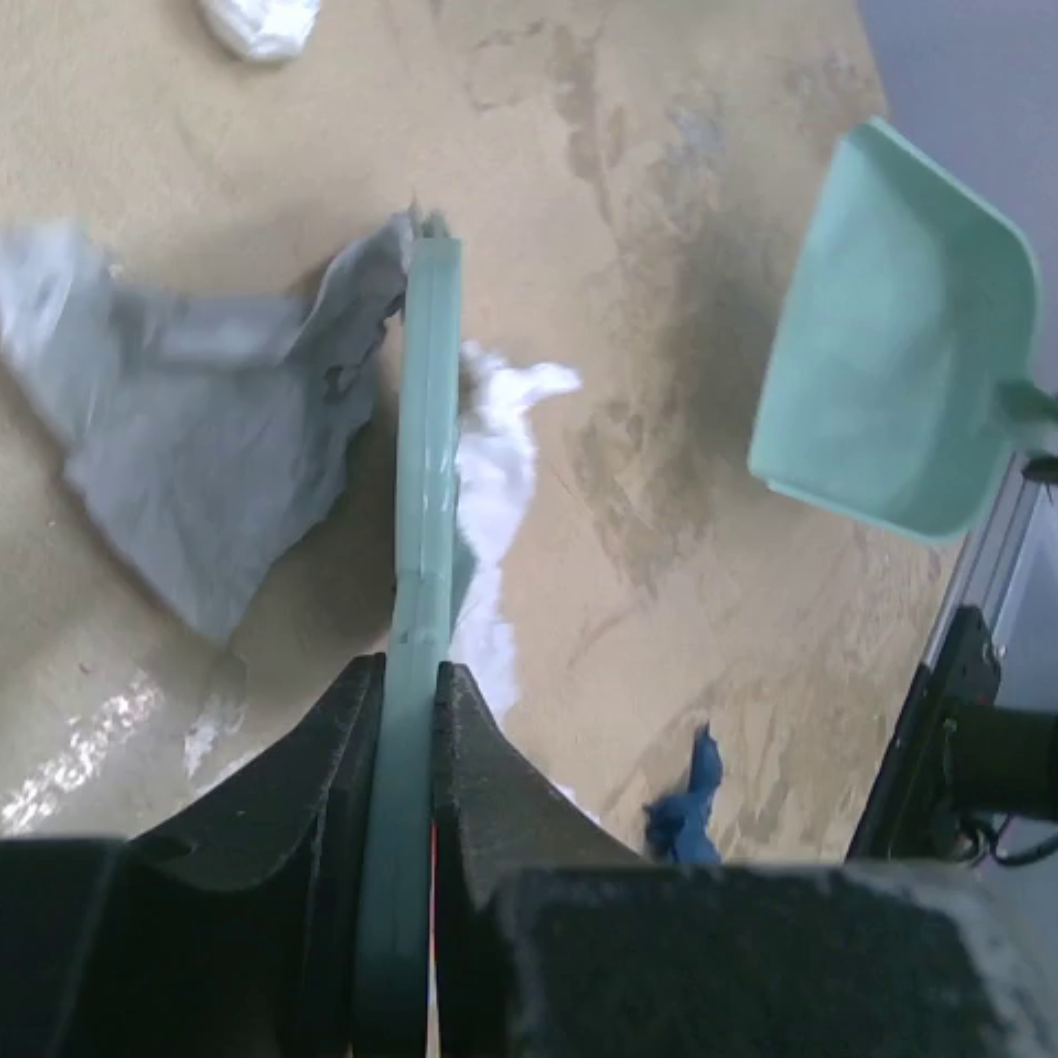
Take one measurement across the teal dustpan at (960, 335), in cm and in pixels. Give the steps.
Real span ≈ 13.3 cm
Endpoints: (895, 530), (1000, 217)
Span in pixels = √((1000 - 895)² + (530 - 217)²) = 330 px
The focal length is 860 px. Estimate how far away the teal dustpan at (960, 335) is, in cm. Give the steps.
Distance = focal length × real span / span in pixels = 860 × 13.3 / 330 = 34.7 cm
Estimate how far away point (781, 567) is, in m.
0.420
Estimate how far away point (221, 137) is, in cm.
23.0
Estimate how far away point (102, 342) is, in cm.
20.7
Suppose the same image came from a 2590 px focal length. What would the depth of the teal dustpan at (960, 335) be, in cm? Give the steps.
Distance = focal length × real span / span in pixels = 2590 × 13.3 / 330 = 104.4 cm
